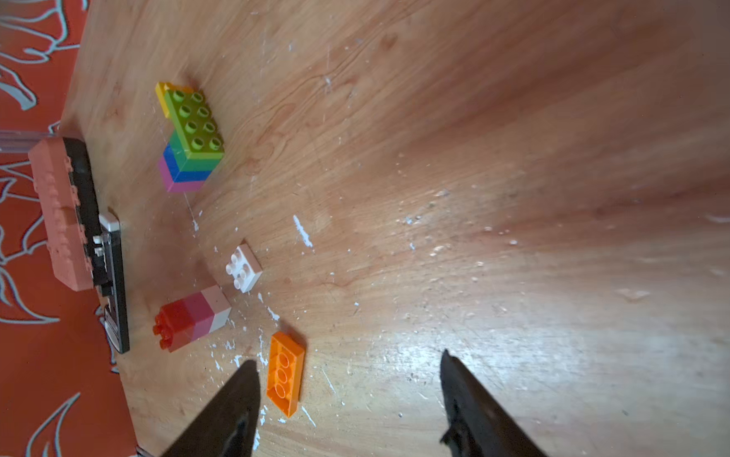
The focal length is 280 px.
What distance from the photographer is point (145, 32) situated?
0.305 meters

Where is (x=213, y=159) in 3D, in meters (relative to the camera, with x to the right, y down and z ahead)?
(-0.147, -0.062, 0.259)

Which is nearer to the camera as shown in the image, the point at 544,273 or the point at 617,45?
the point at 617,45

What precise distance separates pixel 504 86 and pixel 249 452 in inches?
6.54

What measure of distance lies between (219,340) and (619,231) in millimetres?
371

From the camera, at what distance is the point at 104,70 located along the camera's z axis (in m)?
0.394

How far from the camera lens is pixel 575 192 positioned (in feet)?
0.404

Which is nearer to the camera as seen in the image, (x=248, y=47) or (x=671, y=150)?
(x=671, y=150)

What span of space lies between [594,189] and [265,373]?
297mm

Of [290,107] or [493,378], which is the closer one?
[493,378]

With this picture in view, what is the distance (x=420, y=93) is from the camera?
14.9 cm

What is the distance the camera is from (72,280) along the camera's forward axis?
501 mm

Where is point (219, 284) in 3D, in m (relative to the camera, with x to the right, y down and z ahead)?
(-0.165, 0.058, 0.308)

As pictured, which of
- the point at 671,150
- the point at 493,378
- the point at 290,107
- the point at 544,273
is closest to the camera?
the point at 671,150

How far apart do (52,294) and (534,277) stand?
94.4cm

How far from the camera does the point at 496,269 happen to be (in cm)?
14.6

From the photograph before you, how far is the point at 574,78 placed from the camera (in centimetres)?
11.6

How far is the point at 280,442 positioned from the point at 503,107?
0.338 meters

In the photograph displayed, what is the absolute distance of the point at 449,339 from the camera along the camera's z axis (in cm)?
16.7

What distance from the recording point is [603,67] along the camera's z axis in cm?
11.1

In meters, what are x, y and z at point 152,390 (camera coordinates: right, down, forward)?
(-0.396, 0.280, 0.510)

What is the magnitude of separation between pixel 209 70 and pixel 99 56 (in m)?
0.320

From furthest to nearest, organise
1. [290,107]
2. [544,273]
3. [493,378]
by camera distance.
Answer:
1. [290,107]
2. [493,378]
3. [544,273]
